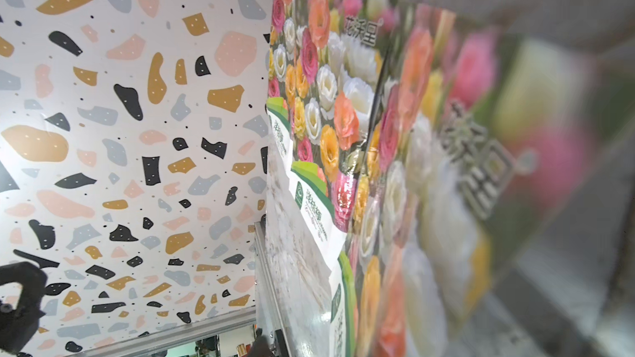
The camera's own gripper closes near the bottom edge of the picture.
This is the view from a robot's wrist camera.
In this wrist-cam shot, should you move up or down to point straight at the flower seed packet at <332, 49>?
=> up
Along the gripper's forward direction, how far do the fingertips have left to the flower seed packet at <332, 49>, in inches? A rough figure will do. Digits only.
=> 5
